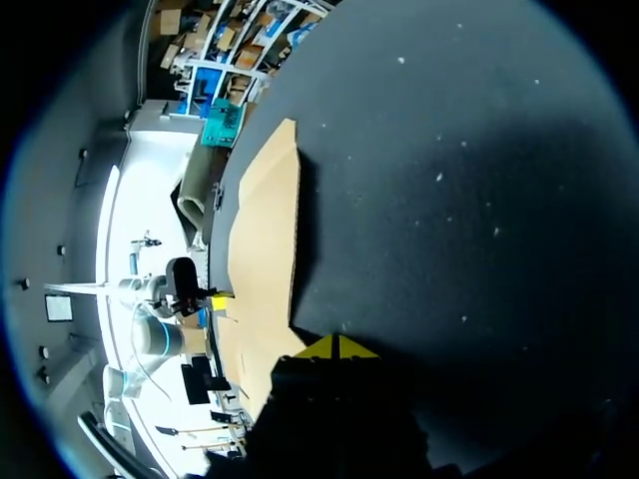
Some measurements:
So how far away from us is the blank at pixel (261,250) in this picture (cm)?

18.8 centimeters.

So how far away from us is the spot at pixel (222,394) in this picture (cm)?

217.2 centimeters.

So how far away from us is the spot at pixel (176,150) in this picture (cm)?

232.7 centimeters.

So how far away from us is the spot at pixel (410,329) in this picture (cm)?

6.8 centimeters.

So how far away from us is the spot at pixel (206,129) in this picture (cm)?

132.5 centimeters.

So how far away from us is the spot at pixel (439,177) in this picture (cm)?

6.0 centimeters.

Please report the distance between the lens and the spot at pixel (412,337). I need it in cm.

6.7 centimeters.

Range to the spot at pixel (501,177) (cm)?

4.3 centimeters.

